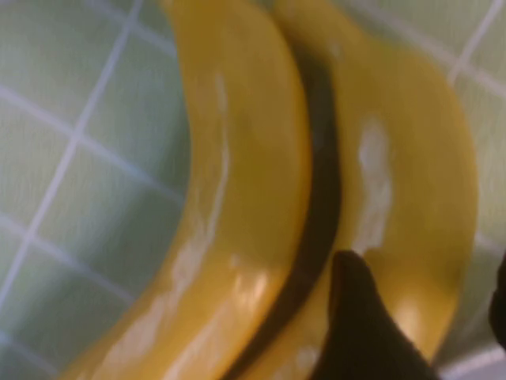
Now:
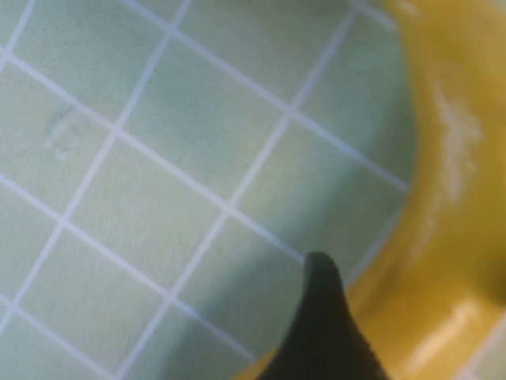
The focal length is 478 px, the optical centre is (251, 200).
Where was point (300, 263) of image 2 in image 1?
[101, 285]
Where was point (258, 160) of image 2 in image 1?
[50, 185]
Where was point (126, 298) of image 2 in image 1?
out of view
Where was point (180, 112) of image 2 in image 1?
out of view
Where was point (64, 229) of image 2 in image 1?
out of view
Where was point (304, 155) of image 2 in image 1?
[94, 178]
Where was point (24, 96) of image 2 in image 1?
out of view
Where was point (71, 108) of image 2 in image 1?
out of view
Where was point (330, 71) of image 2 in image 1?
[109, 95]
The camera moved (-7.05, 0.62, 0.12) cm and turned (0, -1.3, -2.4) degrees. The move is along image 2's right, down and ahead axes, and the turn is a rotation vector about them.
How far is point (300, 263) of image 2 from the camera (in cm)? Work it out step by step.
Match in image 1: (101, 285)
Lens distortion: small
Without the rotation = (101, 285) rotated by (0, 1.3, 2.4) degrees = (109, 278)
Shift in x = 109 − 300 = -191 px
Pixels from centre = 109 − 251 = -142 px
Depth = (focal length × move right − pixels from centre × move ahead) ÷ shift = (478 × (-7.05) − (-142) × 0.12) ÷ (-191) = (-3369.9 − (-17.04)) ÷ (-191) = -3352.86 ÷ (-191) = 17.6 cm
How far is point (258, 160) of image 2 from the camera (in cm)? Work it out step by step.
Match in image 1: (50, 185)
Lens distortion: small
Without the rotation = (50, 185) rotated by (0, 1.3, 2.4) degrees = (63, 177)
Shift in x = 63 − 258 = -195 px
Pixels from centre = 63 − 251 = -188 px
Depth = (focal length × move right − pixels from centre × move ahead) ÷ shift = (478 × (-7.05) − (-188) × 0.12) ÷ (-195) = (-3369.9 − (-22.56)) ÷ (-195) = -3347.34 ÷ (-195) = 17.2 cm
